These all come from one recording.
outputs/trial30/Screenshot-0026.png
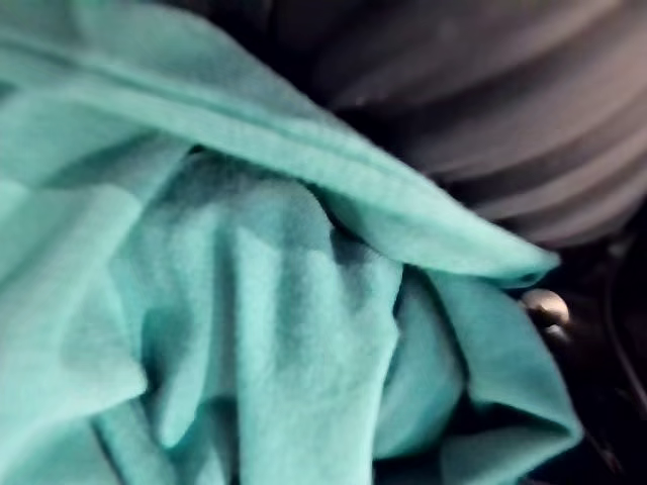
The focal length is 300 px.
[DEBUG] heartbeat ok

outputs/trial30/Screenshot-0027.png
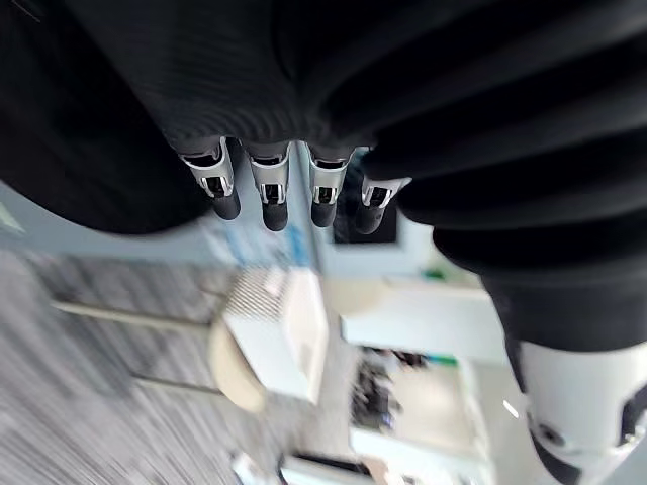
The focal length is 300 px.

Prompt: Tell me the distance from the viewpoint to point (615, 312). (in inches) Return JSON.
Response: {"estimate_in": 4.4}

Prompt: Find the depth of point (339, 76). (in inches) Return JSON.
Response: {"estimate_in": 2.4}

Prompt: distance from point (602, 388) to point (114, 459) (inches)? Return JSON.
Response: {"estimate_in": 53.9}

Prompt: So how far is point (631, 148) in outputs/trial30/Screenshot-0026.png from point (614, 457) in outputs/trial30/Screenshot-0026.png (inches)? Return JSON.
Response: {"estimate_in": 3.3}

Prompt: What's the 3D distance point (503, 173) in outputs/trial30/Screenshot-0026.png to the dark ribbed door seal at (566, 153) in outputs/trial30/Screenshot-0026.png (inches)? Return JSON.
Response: {"estimate_in": 0.5}

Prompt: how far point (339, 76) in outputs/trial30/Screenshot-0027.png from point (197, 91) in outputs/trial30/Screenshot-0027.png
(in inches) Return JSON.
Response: {"estimate_in": 1.4}

